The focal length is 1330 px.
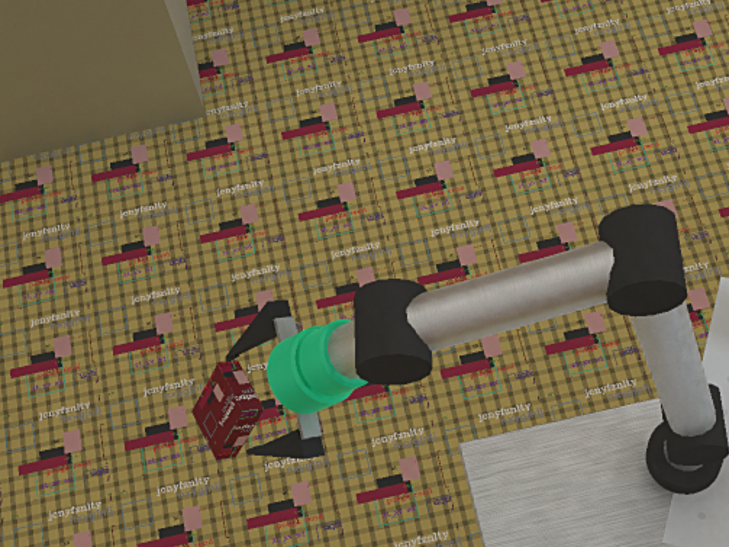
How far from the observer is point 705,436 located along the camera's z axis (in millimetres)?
1516

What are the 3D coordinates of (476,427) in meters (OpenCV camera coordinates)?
(0.204, 0.280, 2.425)

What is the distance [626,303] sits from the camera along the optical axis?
1.189m

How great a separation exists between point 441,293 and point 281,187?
1.518 meters

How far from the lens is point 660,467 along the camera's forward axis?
1.629 metres

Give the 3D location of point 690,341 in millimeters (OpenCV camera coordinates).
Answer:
(326, 68, 1324)

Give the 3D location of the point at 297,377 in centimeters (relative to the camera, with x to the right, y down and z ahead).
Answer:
(-6.5, 10.3, 131.1)

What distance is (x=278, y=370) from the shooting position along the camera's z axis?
1331mm

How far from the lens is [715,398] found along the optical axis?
1.545 metres

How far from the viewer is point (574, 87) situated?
275.1 cm

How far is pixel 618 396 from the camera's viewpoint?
242.4 centimetres

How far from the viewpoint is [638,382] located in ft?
7.983

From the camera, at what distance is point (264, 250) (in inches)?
104.15

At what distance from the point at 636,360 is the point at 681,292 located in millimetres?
1310
